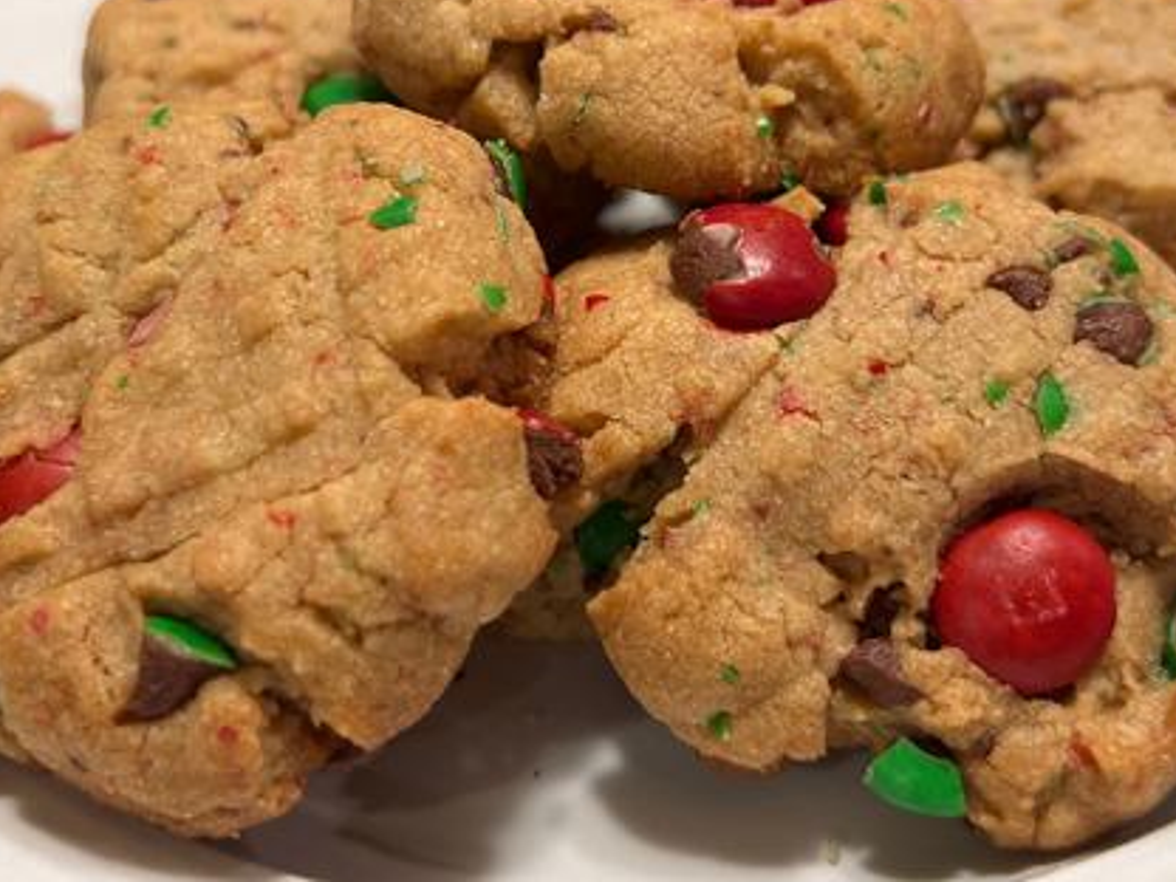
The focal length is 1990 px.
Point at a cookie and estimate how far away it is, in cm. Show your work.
Location: (247, 493)
Endpoints: (15, 753), (507, 193)
Span in pixels = √((507 − 15)² + (753 − 193)²) = 745 px
True span ≈ 5.8 cm
Depth = focal length × true span ÷ span in pixels = 1990 × 5.8 ÷ 745 = 15.5 cm
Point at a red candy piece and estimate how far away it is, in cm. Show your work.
Location: (1027, 600)
Endpoints: (942, 555), (1106, 643)
Span in pixels = √((1106 − 942)² + (643 − 555)²) = 186 px
True span ≈ 1.5 cm
Depth = focal length × true span ÷ span in pixels = 1990 × 1.5 ÷ 186 = 16.0 cm
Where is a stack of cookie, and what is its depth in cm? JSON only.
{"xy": [631, 431], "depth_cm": 16.2}
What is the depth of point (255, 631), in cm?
14.8
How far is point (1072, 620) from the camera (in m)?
0.156
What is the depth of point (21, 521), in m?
0.157
